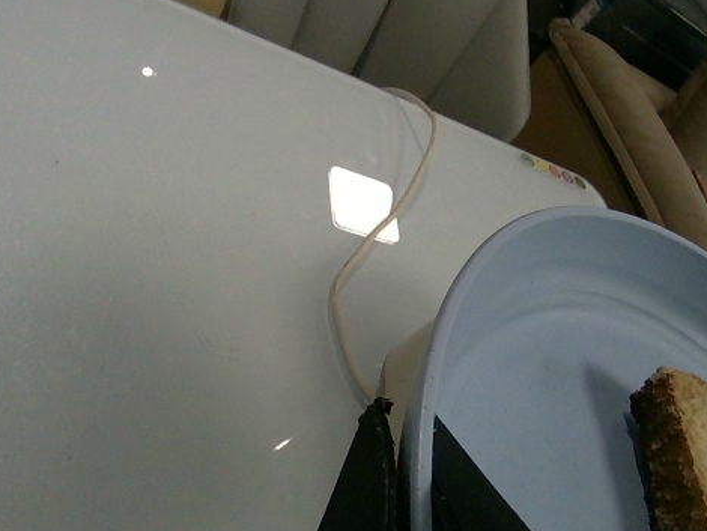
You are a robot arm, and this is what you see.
Let me know the depth of point <646, 504>. In inches, please. Leave out the unit.

5.5

Point <643, 191> or point <615, 214>: which one is farther away from the camera?

point <643, 191>

How far away from the viewer does point <632, 516> sit (inches)? Leave out the unit.

5.3

Length of the straight line joining point <615, 214> and point <503, 391> (inches)? Leave out the unit.

2.2

Report the depth value at point <503, 391>. In inches, please. Leave out the unit.

5.4

Which object has the greater depth, point <336, 506> or point <324, 112>?

point <324, 112>

